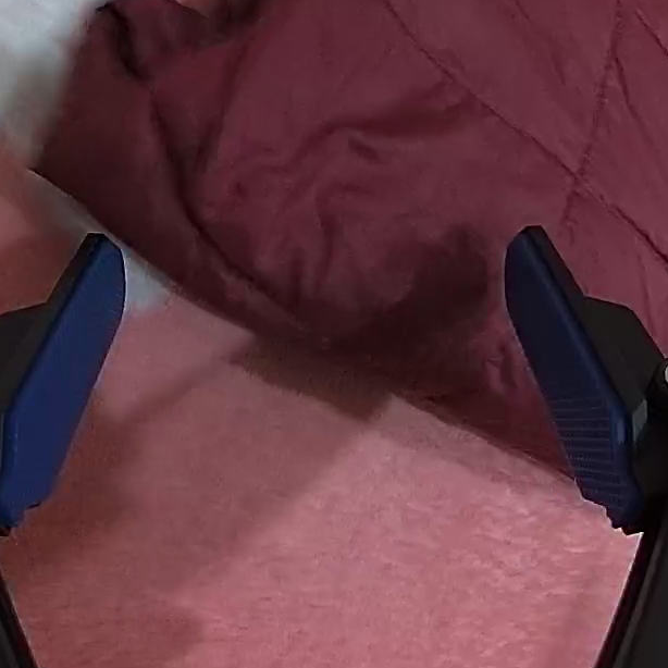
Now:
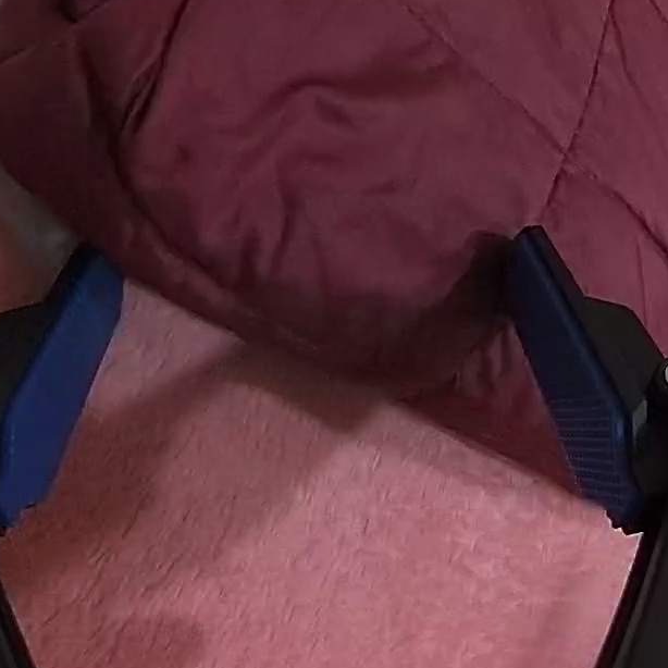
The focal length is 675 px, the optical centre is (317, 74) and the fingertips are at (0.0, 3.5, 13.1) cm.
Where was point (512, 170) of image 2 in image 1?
[526, 194]
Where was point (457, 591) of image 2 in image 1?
[488, 581]
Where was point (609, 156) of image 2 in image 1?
[614, 178]
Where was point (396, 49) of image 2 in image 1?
[417, 92]
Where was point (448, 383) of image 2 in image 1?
[475, 386]
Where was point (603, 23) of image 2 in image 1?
[605, 60]
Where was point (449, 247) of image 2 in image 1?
[471, 265]
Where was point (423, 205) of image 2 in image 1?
[446, 227]
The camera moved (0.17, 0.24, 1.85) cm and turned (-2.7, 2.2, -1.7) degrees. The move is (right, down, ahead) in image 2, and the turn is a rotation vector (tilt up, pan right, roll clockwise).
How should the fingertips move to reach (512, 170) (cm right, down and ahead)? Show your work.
Same point in image 1: (526, 194)
Lens distortion: too large to triangulate
Depth by eye ~ 12.8 cm
Right of the camera ~ 3.9 cm
Down from the camera ~ 1.9 cm
Offset = (right, down, depth) - fingertips = (3.9, 1.9, 12.8) - (0.0, 3.5, 13.1) = (3.9, -1.6, -0.3) cm
Between the fingers? maybe
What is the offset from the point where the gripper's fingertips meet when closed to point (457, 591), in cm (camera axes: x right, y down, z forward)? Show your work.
Same point in image 1: (488, 581)
Lens distortion: significant, but it mostly cancels in the depth
Without the rotation = (488, 581) rotated by (2.7, -2.2, 1.7) degrees = (442, 533)
Parallax in y = 533 - 591 = -58 px
Pixels from centre = 533 - 74 = 459 px
Depth = (focal length * move down - pixels from centre * move ahead) / parallax = (675 * 0.24 - 459 * 1.85) / (-58) = (162 - 849.15) / (-58) = -687.15 / (-58) = 11.8 cm
Right of the camera ~ 3.2 cm
Down from the camera ~ 11.8 cm
Offset = (right, down, depth) - fingertips = (3.2, 11.8, 11.8) - (0.0, 3.5, 13.1) = (3.2, 8.3, -1.3) cm
Between the fingers? no
